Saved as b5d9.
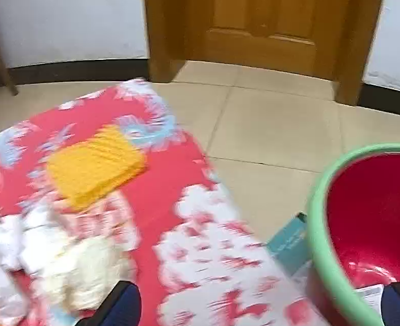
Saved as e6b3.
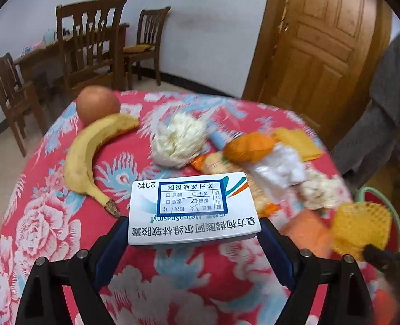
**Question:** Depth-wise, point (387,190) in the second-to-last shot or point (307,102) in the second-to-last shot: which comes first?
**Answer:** The nearer one is point (387,190) in the second-to-last shot.

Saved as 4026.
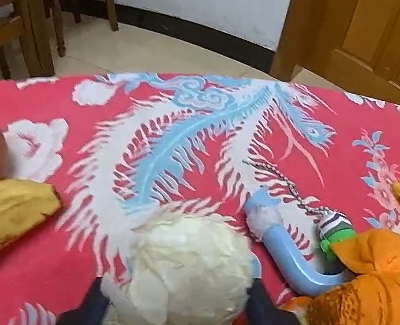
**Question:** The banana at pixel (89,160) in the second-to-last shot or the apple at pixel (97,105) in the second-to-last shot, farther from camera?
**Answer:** The apple is further.

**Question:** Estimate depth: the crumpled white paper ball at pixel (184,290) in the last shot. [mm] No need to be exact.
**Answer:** 93 millimetres, roughly.

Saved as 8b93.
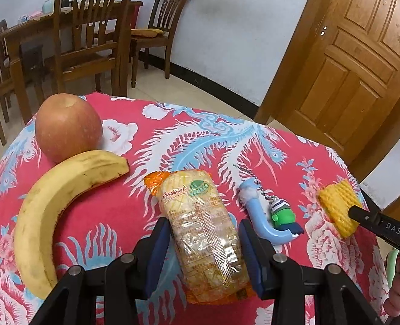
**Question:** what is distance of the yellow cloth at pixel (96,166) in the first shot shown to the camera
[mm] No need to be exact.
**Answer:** It's 278 millimetres away.

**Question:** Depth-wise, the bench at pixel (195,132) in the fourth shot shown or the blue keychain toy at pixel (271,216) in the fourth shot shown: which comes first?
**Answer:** The blue keychain toy is nearer.

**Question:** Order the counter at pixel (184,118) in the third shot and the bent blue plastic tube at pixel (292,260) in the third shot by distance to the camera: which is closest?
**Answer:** The bent blue plastic tube.

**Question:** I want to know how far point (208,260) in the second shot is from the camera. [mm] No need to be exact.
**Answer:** Roughly 135 millimetres from the viewpoint.

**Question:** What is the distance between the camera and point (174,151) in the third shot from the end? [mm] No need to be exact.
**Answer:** It's 182 millimetres away.

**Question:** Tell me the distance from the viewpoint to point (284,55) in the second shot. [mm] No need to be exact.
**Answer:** Point (284,55) in the second shot sits about 1132 millimetres away.

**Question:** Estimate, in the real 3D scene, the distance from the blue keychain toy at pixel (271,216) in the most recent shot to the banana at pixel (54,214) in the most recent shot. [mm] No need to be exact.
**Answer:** I'd say 191 millimetres.

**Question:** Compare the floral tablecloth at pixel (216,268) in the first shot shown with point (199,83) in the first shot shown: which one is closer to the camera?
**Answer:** The floral tablecloth at pixel (216,268) in the first shot shown.

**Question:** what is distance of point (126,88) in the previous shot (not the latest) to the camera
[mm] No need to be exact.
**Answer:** I'd say 241 millimetres.

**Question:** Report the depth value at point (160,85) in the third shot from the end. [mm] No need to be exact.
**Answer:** Its depth is about 1716 millimetres.

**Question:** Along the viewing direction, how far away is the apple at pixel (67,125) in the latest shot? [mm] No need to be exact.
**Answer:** Estimated at 130 millimetres.

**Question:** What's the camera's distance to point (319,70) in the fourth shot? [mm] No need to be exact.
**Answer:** Approximately 1070 millimetres.

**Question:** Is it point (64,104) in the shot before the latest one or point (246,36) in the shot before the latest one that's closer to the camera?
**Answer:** Point (64,104) in the shot before the latest one is closer to the camera.

